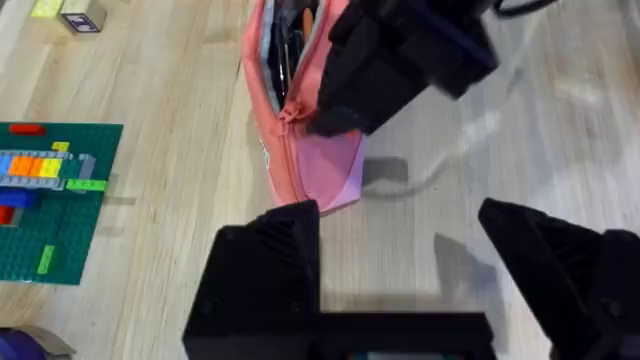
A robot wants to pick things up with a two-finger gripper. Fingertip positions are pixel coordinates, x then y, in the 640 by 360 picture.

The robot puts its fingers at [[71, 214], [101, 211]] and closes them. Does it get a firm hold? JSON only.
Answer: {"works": false, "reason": "misses"}

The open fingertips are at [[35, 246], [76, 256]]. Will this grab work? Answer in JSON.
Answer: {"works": true}

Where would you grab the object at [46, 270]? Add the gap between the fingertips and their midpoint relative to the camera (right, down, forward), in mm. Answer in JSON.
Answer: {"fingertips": [[37, 259], [67, 260]], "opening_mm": 29, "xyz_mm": [-240, 69, 330]}

